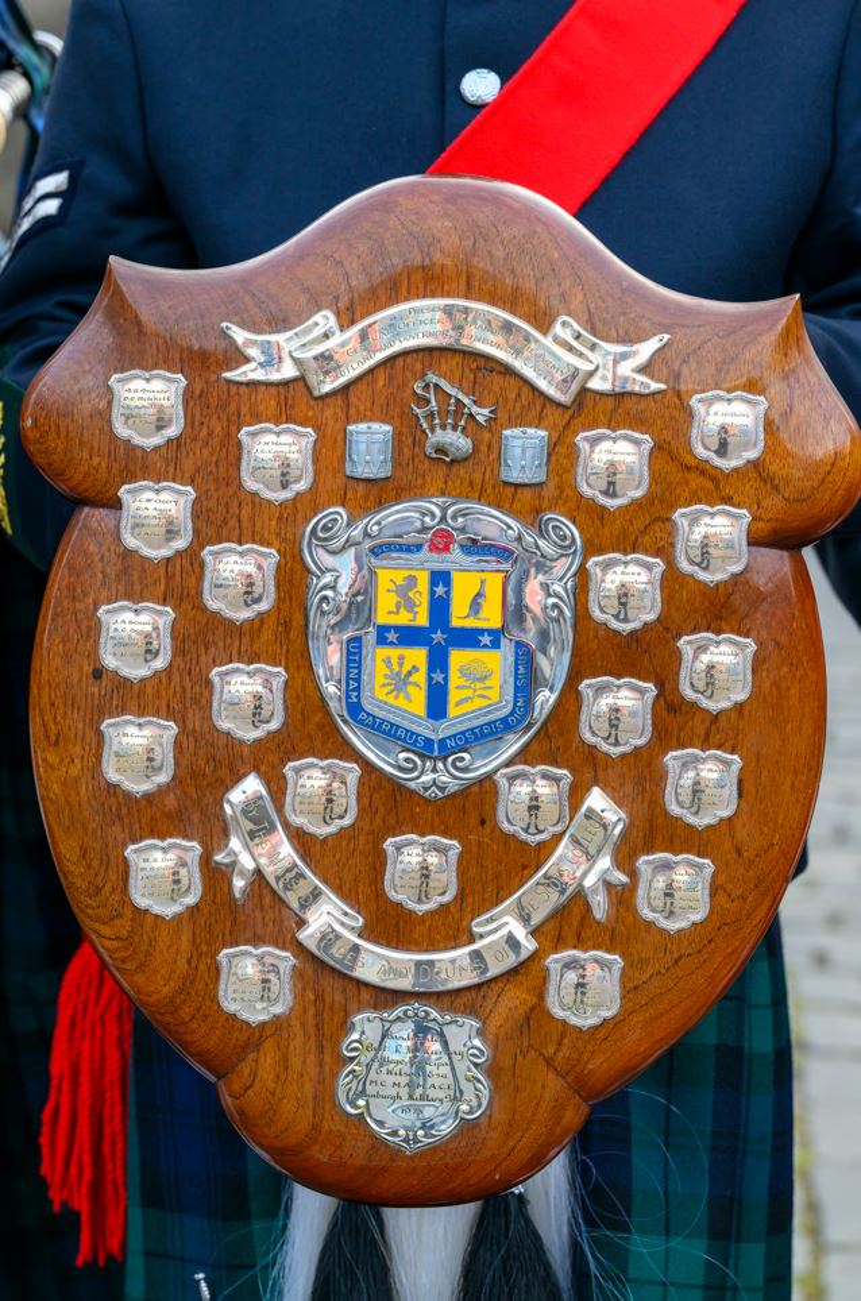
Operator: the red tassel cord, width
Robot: 0.2 ft
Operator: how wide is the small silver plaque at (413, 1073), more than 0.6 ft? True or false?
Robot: False
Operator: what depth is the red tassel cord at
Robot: 5.5 ft
